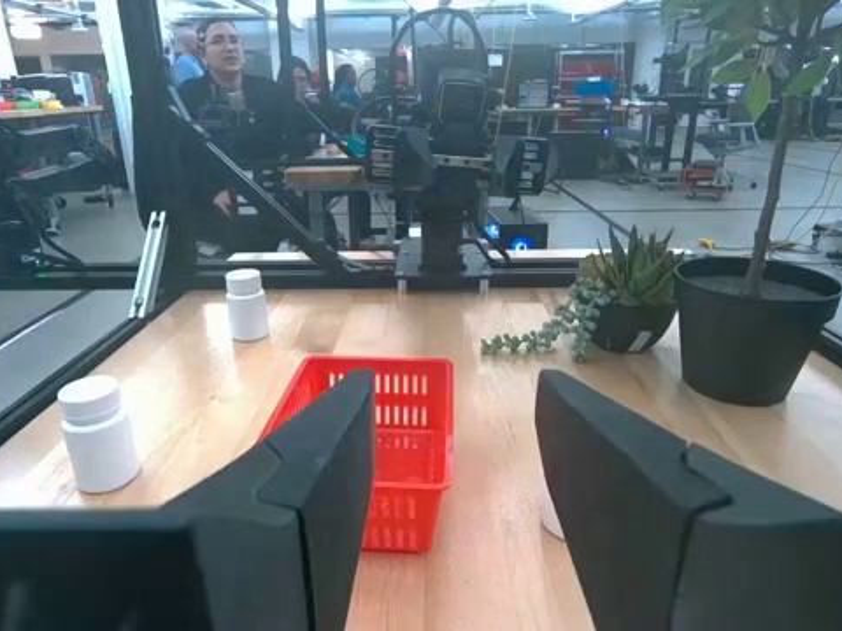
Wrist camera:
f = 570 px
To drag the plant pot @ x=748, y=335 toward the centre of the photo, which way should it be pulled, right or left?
left
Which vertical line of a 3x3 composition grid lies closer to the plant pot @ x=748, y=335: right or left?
right
